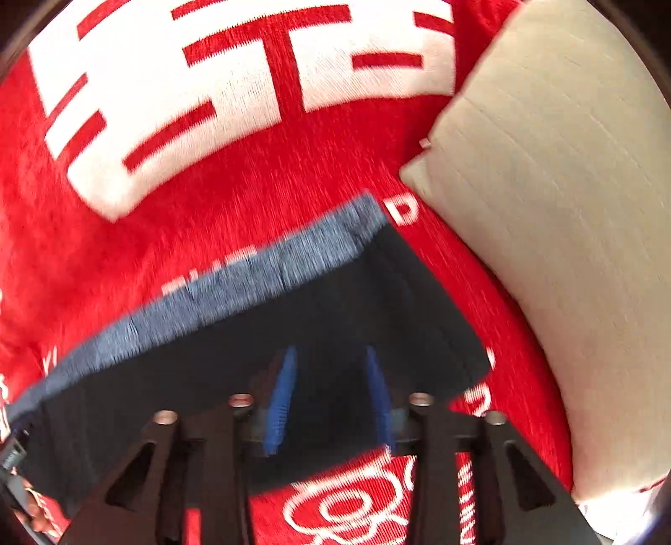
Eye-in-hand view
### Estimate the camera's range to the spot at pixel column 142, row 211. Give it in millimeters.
182

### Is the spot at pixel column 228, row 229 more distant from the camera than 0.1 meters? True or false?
true

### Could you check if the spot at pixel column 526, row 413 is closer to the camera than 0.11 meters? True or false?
false

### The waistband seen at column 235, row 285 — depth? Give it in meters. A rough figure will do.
0.19

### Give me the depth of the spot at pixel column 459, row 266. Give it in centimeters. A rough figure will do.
18

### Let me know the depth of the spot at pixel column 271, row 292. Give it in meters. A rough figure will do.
0.19

